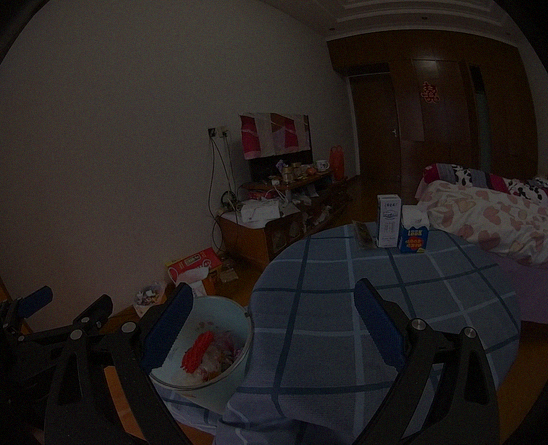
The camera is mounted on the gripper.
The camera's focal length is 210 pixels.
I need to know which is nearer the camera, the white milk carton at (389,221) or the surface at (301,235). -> Looks like the white milk carton at (389,221).
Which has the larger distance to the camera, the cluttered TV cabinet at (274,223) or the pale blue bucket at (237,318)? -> Probably the cluttered TV cabinet.
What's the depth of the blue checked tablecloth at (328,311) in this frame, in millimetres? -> Looks like 333 mm.
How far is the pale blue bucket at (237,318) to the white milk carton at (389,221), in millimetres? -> Approximately 410 mm.
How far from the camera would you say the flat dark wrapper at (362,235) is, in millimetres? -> 529 mm or so.
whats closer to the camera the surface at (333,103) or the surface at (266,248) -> The surface at (266,248) sits closer.
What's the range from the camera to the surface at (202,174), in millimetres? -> 1465 mm.
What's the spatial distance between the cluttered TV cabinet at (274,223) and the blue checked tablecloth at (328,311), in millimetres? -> About 1072 mm apart.
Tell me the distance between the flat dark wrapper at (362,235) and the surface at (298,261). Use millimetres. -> About 195 mm.
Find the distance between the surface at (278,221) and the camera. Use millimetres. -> Somewhere near 1419 mm.
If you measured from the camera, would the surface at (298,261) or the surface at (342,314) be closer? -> The surface at (342,314) is closest.
